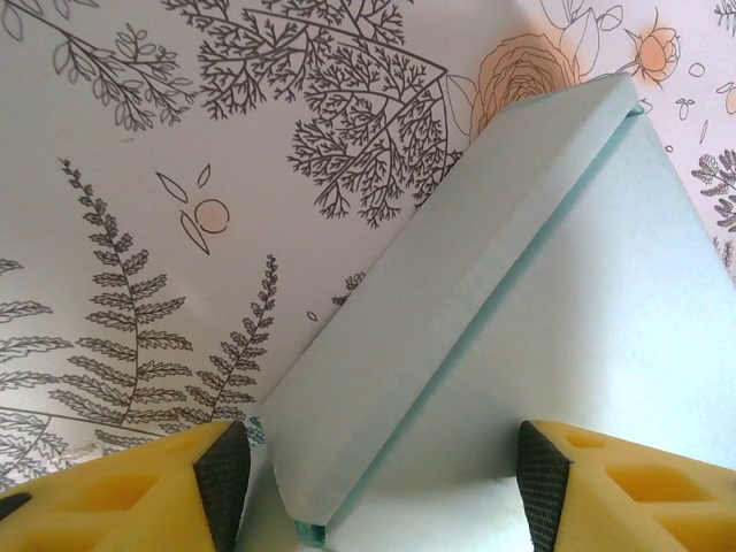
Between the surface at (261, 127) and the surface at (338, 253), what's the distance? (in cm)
3.4 cm
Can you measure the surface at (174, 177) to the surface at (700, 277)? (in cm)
12.4 cm
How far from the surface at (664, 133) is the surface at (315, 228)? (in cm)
12.8 cm
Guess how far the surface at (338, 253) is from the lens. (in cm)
11.1 cm
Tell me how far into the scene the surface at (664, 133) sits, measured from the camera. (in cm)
15.2 cm
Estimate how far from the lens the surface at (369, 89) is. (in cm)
10.6 cm
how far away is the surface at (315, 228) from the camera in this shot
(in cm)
10.7 cm
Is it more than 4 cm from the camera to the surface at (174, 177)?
yes
